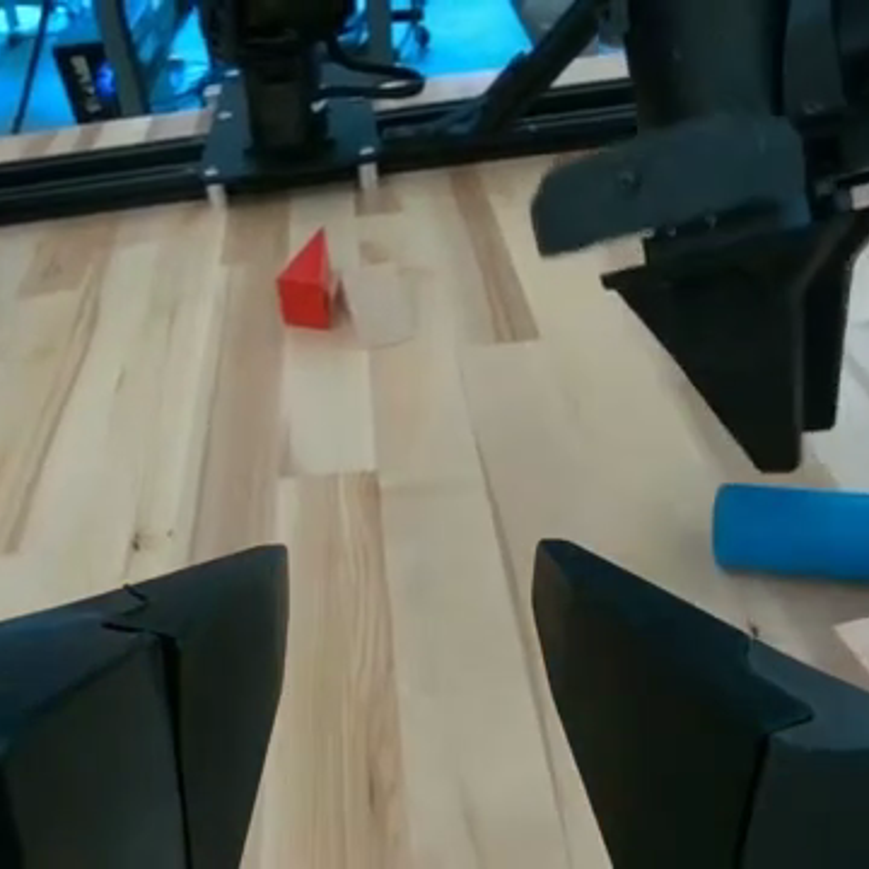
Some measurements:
After applying np.flipud to the image, which would appear higher, the wood block seen at (x=380, y=302) or the round blue block seen at (x=792, y=532)? the round blue block
First claim: the round blue block seen at (x=792, y=532) is nearer the camera than the wood block seen at (x=380, y=302). Second claim: the wood block seen at (x=380, y=302) is nearer the camera than the round blue block seen at (x=792, y=532). Which is true, the second claim or the first claim? the first claim
Tallying items from right to left across the image, does the round blue block seen at (x=792, y=532) get tallied before the wood block seen at (x=380, y=302)? yes
After img = np.flipud(img), which side of the wood block seen at (x=380, y=302) is the round blue block seen at (x=792, y=532) on, right or left? right
Switching sharp focus from the round blue block seen at (x=792, y=532) to the wood block seen at (x=380, y=302), should the focus distance move farther or nearer? farther
